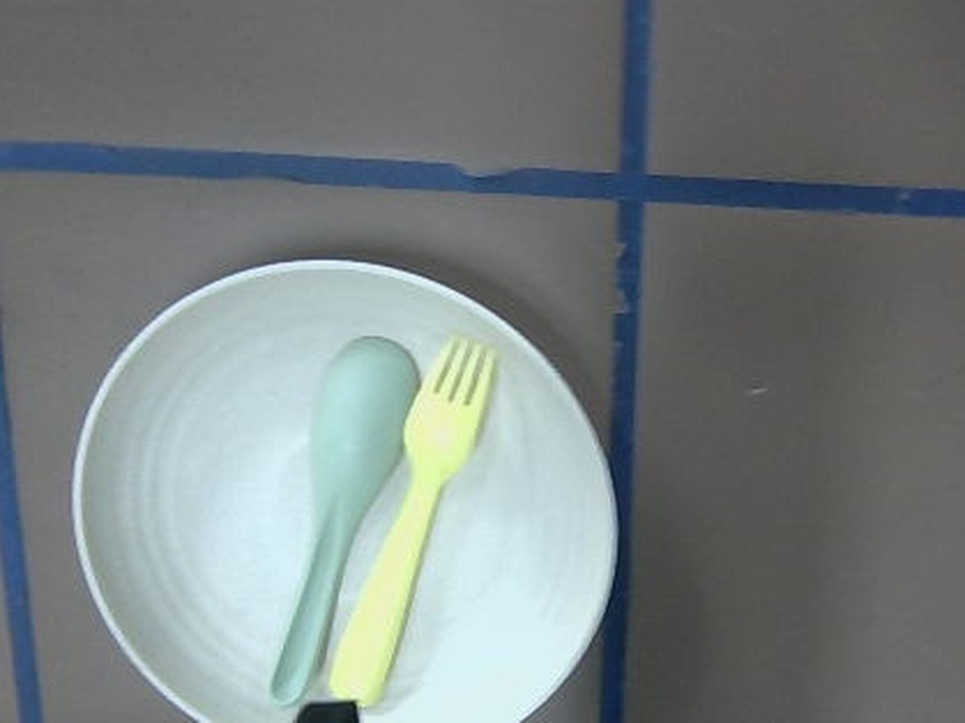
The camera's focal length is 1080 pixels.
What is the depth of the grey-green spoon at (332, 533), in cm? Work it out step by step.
Physical span ≈ 14.9 cm
Endpoints: (290, 703), (381, 338)
Span in pixels = √((381 − 290)² + (703 − 338)²) = 376 px
Depth = focal length × physical span / span in pixels = 1080 × 14.9 / 376 = 42.8 cm
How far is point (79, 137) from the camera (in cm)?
38.8
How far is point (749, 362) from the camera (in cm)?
41.3
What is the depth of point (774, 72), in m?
0.39
